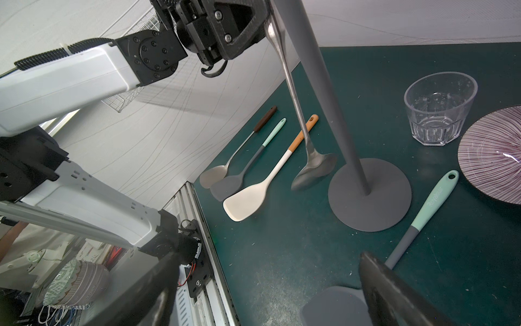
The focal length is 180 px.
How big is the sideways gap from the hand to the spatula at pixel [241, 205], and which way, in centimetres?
left 6.9 centimetres
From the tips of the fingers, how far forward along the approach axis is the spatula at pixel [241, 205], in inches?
12.2 inches
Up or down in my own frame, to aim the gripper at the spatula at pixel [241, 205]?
down
